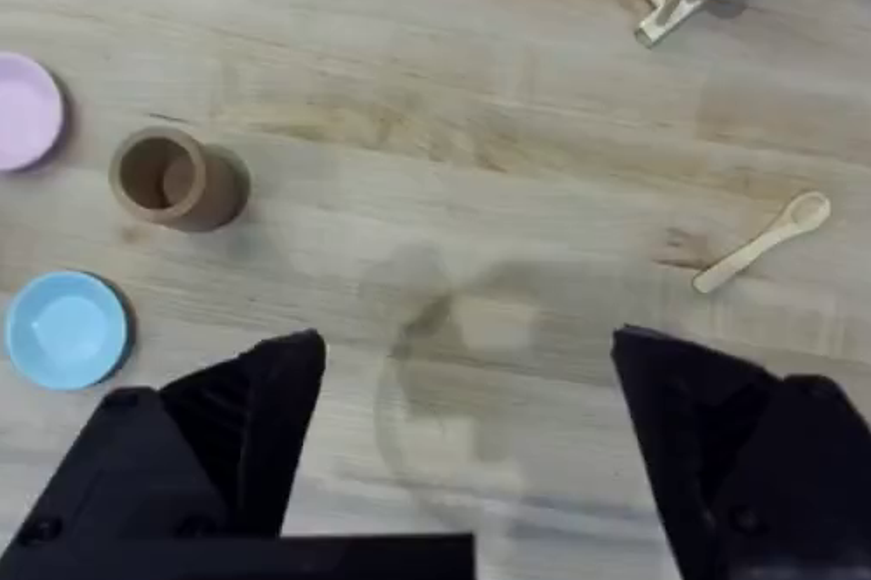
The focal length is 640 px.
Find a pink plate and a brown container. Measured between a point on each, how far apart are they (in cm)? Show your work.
Pink plate: at (4, 112), depth ≈ 43.0 cm
Brown container: at (169, 175), depth ≈ 42.2 cm
Offset across the image ≈ 12.4 cm
Depth offset = 43.0 − 42.2 = 0.8 cm
Distance = √(offset across the image² + depth offset²) = √(12.4² + 0.8²) = 12.4 cm
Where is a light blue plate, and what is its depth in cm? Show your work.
Location: (67, 330)
Edges: (4, 330), (133, 330)
Apparent span = 133 − 4 = 129 px
Real span ≈ 8.5 cm
Distance = focal length × real span ÷ apparent span = 640 × 8.5 ÷ 129 = 42.2 cm
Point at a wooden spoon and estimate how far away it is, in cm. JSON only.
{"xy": [765, 241], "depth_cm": 44.3}
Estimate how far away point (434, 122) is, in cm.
44.2
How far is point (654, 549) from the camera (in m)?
0.442
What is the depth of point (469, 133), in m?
0.442
